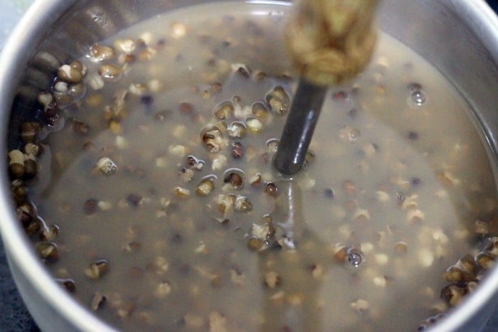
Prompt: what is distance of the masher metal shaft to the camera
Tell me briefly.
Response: About 30.8 centimetres from the camera.

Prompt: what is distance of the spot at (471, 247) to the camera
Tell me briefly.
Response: About 34.4 centimetres from the camera.

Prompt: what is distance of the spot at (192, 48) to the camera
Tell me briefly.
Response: About 38.9 centimetres from the camera.

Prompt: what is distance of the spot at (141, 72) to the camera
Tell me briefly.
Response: About 37.8 centimetres from the camera.

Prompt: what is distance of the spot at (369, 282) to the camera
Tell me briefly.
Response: About 33.1 centimetres from the camera.

